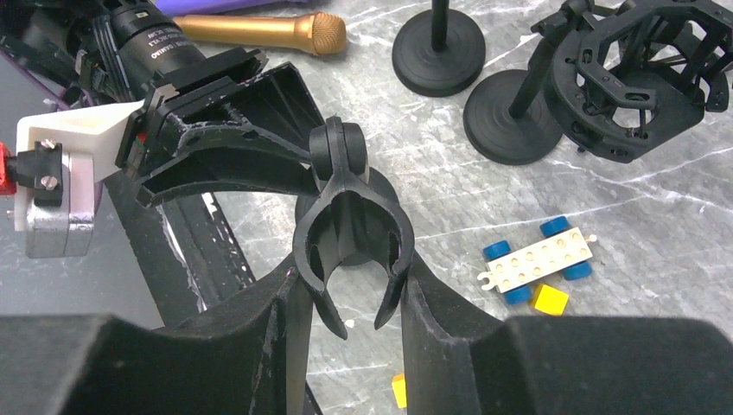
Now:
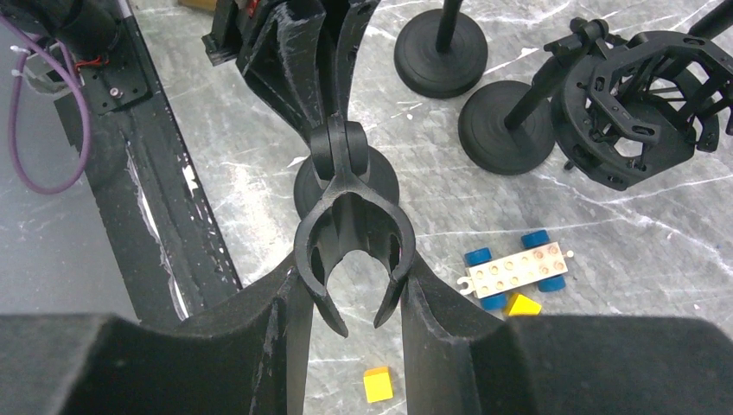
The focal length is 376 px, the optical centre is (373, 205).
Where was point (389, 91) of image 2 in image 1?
[391, 95]
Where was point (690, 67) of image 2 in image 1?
[686, 27]
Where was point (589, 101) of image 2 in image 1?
[580, 76]
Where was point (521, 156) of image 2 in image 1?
[530, 144]
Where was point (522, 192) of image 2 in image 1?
[536, 180]
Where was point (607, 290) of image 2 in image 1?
[639, 272]
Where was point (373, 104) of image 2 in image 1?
[377, 110]
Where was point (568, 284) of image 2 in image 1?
[595, 270]
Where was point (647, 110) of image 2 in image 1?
[649, 77]
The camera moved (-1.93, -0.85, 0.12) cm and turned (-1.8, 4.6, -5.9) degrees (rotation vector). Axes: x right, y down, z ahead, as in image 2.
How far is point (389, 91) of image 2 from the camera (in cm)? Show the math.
Match in image 1: (391, 95)
Lens distortion: small
Without the rotation = (391, 95) rotated by (1.8, -4.6, 5.9) degrees = (373, 83)
Shift in x = 373 - 389 = -16 px
Pixels from centre = 373 - 373 = 0 px
Depth = (focal length × move right - pixels from centre × move ahead) / shift = (376 × (-1.93) - 0 × 0.12) / (-16) = (-725.68 - 0) / (-16) = -725.68 / (-16) = 45.4 cm
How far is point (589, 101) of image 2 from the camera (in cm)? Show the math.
Match in image 1: (580, 76)
Lens distortion: small
Without the rotation = (580, 76) rotated by (1.8, -4.6, 5.9) degrees = (556, 88)
Shift in x = 556 - 589 = -33 px
Pixels from centre = 556 - 373 = 183 px
Depth = (focal length × move right - pixels from centre × move ahead) / shift = (376 × (-1.93) - 183 × 0.12) / (-33) = (-725.68 - 21.96) / (-33) = -747.64 / (-33) = 22.7 cm
